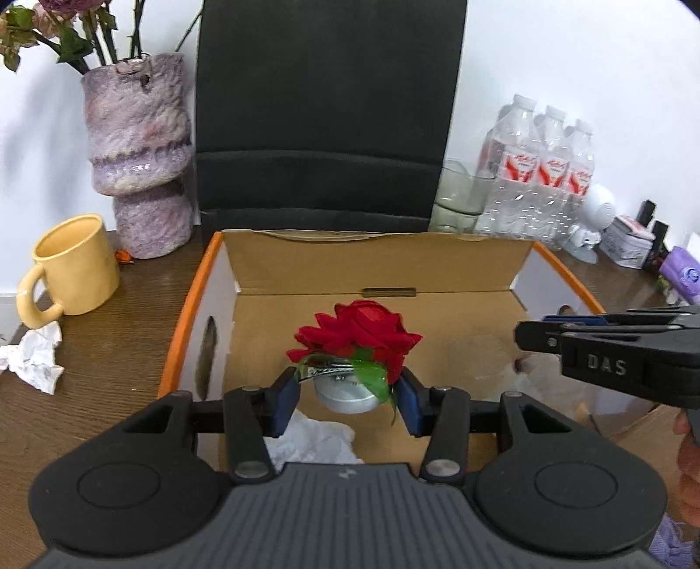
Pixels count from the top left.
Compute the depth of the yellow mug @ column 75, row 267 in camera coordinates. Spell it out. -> Twenty-four centimetres.
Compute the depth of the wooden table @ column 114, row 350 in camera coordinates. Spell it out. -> Twenty-four centimetres.
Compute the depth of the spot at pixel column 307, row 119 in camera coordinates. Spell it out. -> Twenty-eight centimetres.
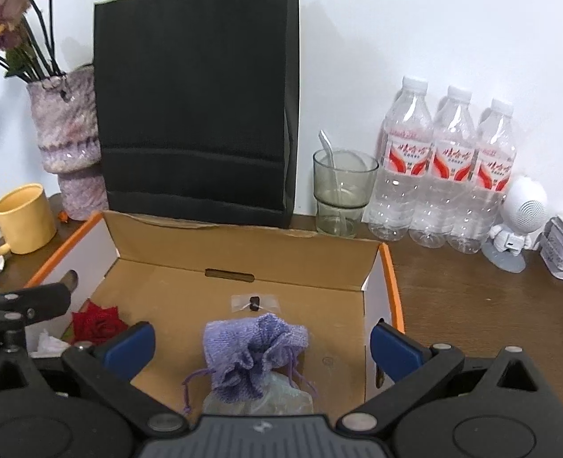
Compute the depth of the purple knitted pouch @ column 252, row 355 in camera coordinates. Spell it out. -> Nineteen centimetres.
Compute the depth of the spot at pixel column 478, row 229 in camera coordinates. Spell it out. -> Forty-three centimetres.
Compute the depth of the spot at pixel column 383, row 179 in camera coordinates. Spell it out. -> Forty-two centimetres.
